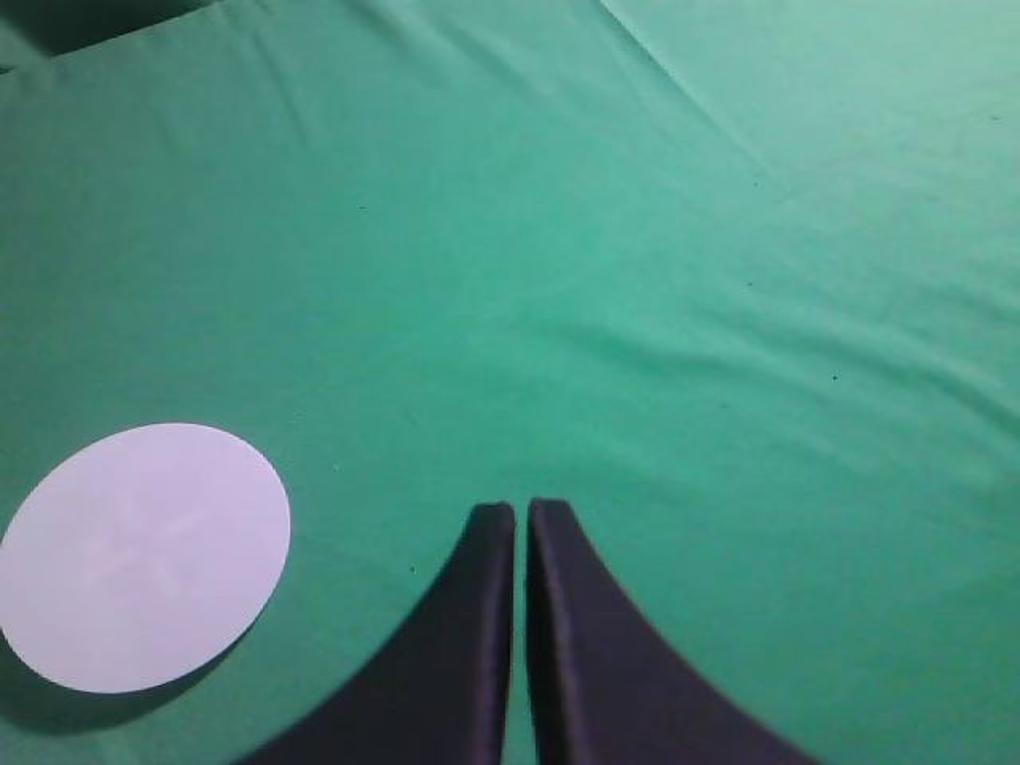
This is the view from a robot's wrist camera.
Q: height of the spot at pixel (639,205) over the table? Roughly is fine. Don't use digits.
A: zero centimetres
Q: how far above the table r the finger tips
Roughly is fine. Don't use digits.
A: twenty centimetres
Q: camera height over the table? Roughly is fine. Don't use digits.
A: thirty-two centimetres
